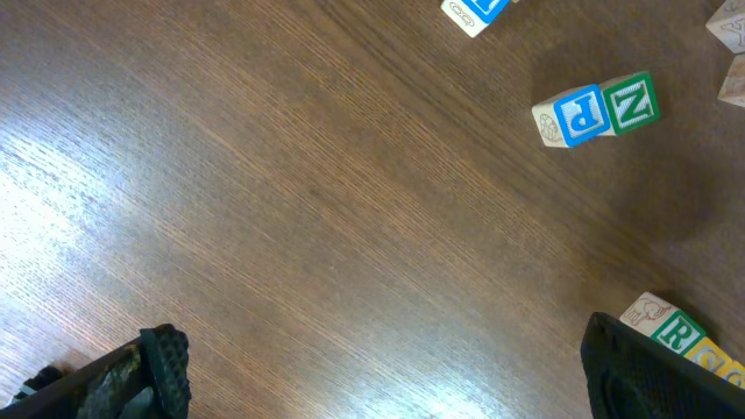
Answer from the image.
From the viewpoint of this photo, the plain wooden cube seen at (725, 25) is 0.244 m away.
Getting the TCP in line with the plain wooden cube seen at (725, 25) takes 0.230 m to the right and 0.073 m up.
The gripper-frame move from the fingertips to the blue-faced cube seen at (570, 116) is 0.122 m to the right, 0.022 m up and 0.161 m forward.
